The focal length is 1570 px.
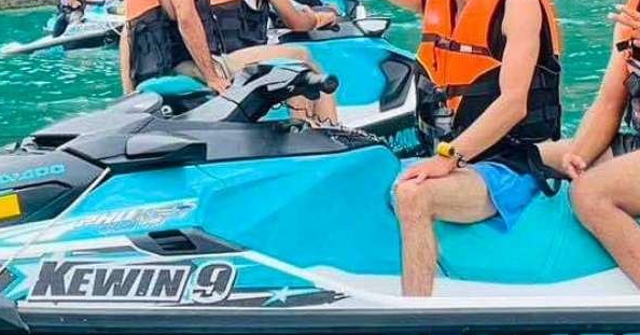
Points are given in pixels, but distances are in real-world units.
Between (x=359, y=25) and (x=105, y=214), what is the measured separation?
5327 mm

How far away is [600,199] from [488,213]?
1.08 ft

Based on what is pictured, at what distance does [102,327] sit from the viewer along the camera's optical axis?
14.3ft

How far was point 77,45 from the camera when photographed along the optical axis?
16.0m

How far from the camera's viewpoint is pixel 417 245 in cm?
451

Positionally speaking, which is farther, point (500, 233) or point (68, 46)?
point (68, 46)

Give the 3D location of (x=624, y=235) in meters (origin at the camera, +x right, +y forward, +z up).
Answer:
(0.89, 4.55, -0.20)

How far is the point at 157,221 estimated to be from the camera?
14.4 ft

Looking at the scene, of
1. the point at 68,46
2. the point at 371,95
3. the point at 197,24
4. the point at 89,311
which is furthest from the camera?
the point at 68,46

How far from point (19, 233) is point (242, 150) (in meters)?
0.66

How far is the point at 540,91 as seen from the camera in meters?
4.64

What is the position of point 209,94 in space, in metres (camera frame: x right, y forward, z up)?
(-0.33, 4.78, 0.22)

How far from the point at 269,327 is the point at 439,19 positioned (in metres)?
1.12

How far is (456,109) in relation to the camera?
15.7 ft

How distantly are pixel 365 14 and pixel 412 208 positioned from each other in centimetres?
836

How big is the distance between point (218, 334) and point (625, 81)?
150 centimetres

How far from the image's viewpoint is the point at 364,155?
4.61m

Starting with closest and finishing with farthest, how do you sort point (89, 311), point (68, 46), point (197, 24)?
1. point (89, 311)
2. point (197, 24)
3. point (68, 46)

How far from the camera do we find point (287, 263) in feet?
14.7

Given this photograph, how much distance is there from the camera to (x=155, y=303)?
4379 millimetres

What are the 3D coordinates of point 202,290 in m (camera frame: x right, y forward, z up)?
(-0.33, 4.40, -0.34)

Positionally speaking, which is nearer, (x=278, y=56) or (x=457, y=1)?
(x=457, y=1)
